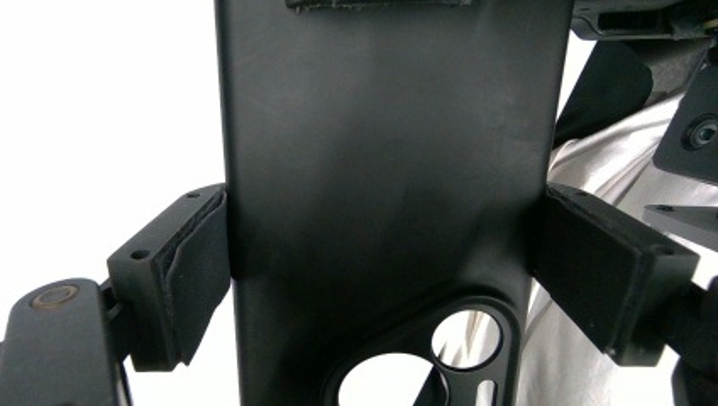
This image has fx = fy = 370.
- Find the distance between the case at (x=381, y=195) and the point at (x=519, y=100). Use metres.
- Around 0.033 metres
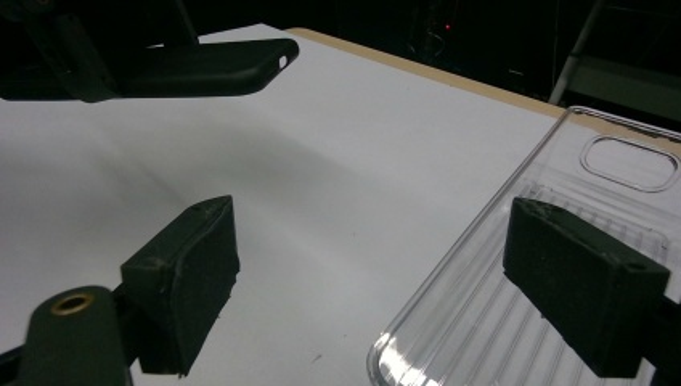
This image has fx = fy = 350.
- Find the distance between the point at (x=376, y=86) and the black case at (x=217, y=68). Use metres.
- Around 0.309 metres
